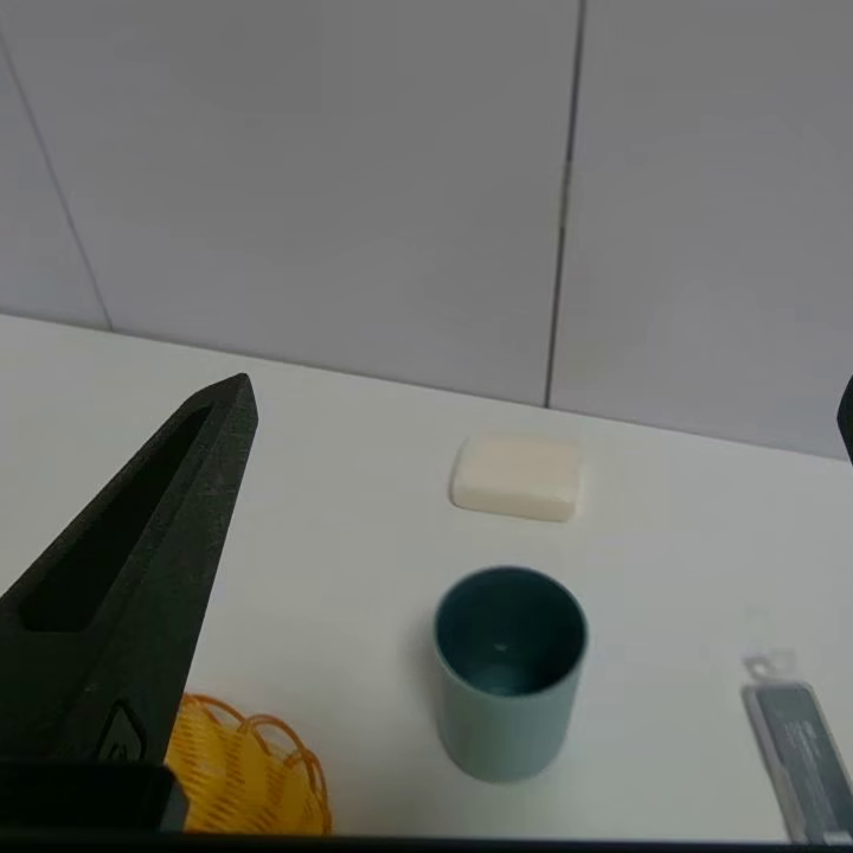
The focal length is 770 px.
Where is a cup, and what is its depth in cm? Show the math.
Position in the image: (512, 632)
Edge pixels: (510, 566), (510, 781)
Size in the image = 781 - 566 = 215 px
True size ≈ 11.2 cm
Distance from the camera = focal length × true size / size in the image = 770 × 11.2 / 215 = 40.1 cm
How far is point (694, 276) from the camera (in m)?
0.511
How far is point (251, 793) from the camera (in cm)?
37.0
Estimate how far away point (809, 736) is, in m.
0.412
